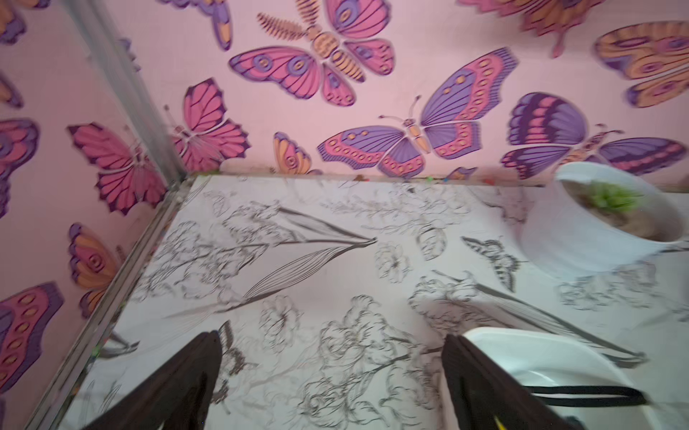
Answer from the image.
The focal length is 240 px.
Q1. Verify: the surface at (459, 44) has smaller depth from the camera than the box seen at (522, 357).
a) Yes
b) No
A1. b

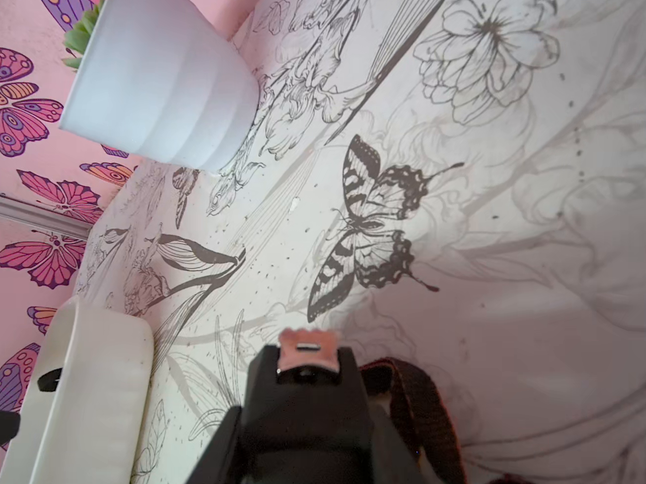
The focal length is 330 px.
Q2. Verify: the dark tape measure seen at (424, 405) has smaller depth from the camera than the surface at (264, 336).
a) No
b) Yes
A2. b

